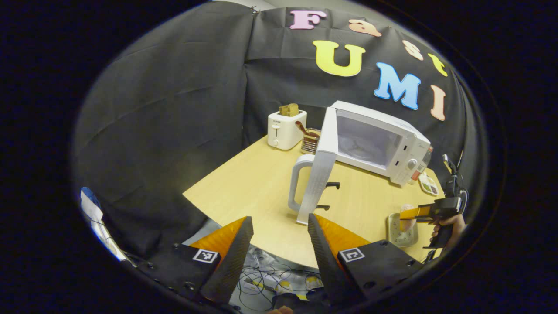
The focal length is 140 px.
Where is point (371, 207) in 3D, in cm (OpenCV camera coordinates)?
(33.1, 19.9, 39.0)

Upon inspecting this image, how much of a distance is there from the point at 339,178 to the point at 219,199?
1.510ft

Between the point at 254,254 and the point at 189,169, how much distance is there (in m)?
0.854

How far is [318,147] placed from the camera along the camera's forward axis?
207mm

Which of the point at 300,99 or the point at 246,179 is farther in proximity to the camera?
the point at 300,99

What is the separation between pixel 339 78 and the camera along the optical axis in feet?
2.330

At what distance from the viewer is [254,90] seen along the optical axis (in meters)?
0.947

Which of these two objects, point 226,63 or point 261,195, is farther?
point 226,63

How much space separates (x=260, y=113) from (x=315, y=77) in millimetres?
535

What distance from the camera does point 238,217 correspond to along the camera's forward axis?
370 mm

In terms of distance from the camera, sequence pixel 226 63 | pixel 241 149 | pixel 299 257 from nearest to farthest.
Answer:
pixel 299 257
pixel 226 63
pixel 241 149

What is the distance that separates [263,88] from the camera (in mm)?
912

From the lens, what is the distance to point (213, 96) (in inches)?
29.07

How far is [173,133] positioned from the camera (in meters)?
0.607

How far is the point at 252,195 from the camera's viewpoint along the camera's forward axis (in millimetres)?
446

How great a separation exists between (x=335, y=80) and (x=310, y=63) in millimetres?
210

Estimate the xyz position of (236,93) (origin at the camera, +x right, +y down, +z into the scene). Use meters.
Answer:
(-0.312, -0.547, 0.889)

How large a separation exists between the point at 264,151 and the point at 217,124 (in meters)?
0.463

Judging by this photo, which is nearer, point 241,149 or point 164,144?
point 164,144

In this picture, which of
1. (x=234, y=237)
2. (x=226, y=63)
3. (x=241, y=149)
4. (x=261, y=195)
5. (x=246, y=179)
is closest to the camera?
(x=234, y=237)

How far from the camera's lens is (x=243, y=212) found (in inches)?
15.26

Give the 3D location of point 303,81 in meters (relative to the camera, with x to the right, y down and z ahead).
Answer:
(0.165, -0.593, 0.799)

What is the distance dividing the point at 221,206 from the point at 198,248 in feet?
1.216
